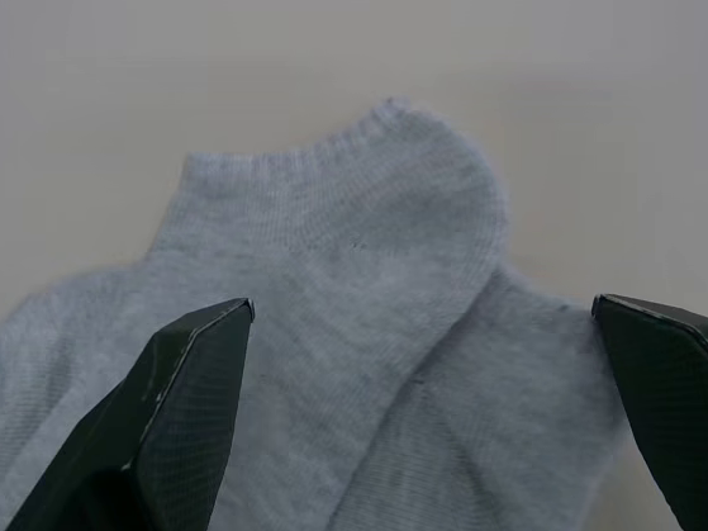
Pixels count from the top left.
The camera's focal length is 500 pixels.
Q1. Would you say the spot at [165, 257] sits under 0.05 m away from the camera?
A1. No

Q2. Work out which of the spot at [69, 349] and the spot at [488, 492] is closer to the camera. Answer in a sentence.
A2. Comparing the spot at [69, 349] with the spot at [488, 492], the nearer to the camera is the spot at [488, 492].

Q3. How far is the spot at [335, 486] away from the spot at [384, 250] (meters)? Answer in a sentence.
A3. The spot at [384, 250] lies at a distance from the spot at [335, 486] of about 0.049 m.

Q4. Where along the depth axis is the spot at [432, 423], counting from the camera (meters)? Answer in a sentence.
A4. From the viewpoint of this photo, the spot at [432, 423] is 0.092 m away.

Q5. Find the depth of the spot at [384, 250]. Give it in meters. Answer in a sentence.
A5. In camera coordinates, the spot at [384, 250] has a depth of 0.109 m.

